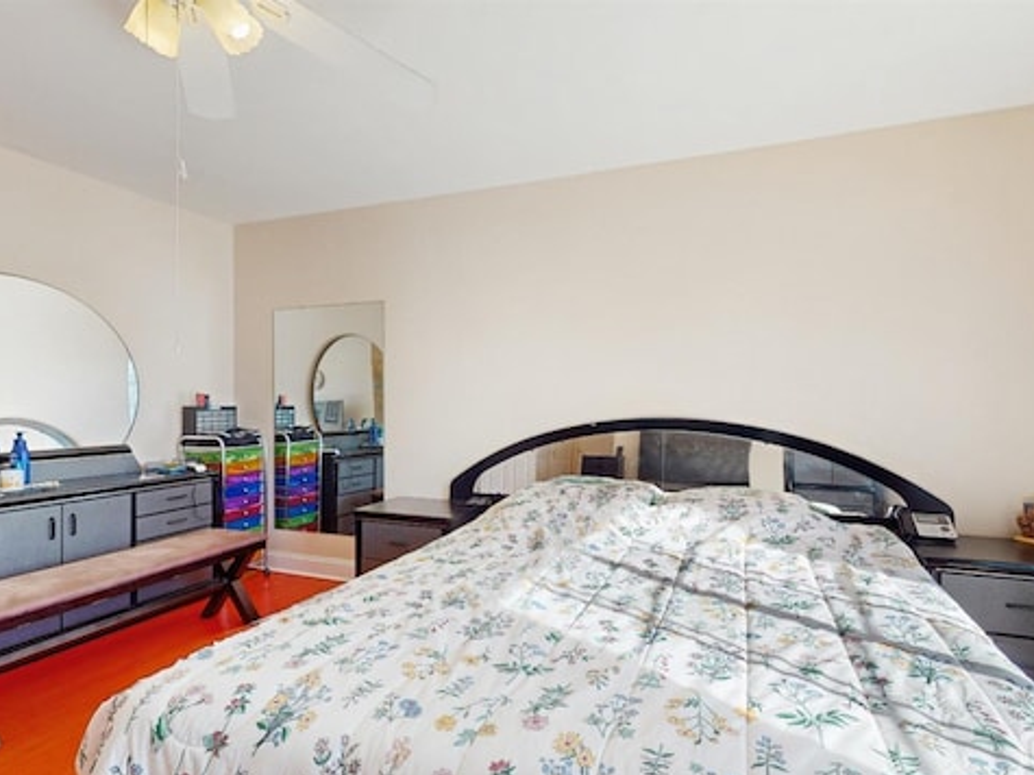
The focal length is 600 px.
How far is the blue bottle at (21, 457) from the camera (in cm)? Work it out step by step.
Endpoints: (20, 431), (22, 483)
Real size ≈ 26.7 cm
Size in pixels = √((22 - 20)² + (483 - 431)²) = 52 px
Distance from the camera = focal length · real size / size in pixels = 600 · 26.7 / 52 = 308.1 cm
